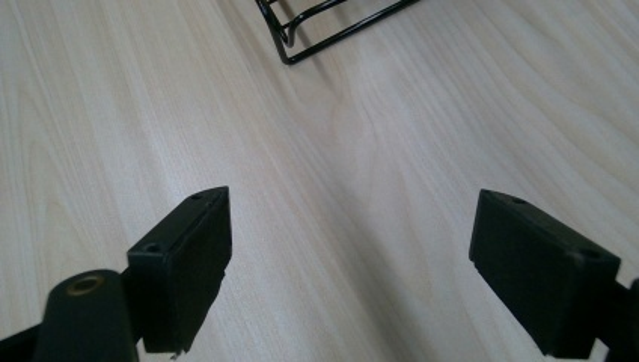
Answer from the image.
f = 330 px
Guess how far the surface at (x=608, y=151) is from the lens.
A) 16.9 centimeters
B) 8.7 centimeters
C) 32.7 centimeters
A
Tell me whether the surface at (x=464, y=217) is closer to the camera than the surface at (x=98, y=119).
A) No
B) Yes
B
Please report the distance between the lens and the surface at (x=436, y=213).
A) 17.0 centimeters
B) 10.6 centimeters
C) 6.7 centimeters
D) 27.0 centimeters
A
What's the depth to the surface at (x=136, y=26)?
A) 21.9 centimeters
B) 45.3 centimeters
A
